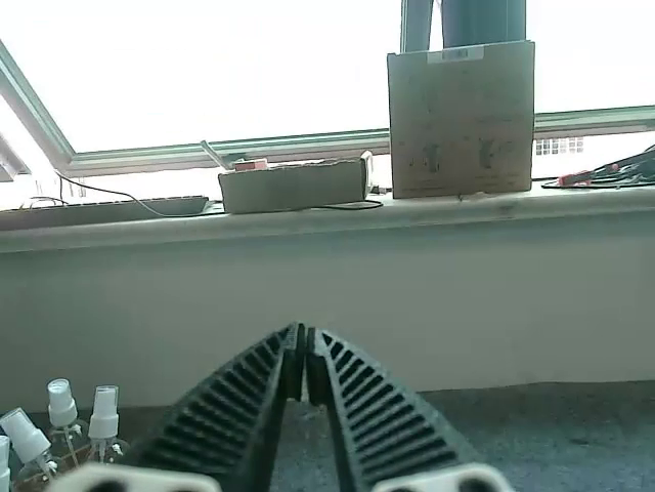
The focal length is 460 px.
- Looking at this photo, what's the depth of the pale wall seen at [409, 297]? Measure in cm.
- Roughly 59 cm from the viewpoint.
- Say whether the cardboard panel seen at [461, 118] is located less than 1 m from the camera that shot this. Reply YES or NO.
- YES
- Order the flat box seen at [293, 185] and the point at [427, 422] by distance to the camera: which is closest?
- The point at [427, 422], by the look of it.
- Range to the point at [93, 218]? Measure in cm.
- Approximately 58 cm.
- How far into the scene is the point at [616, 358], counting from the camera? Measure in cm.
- It's about 58 cm away.
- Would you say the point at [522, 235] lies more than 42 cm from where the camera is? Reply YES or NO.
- YES
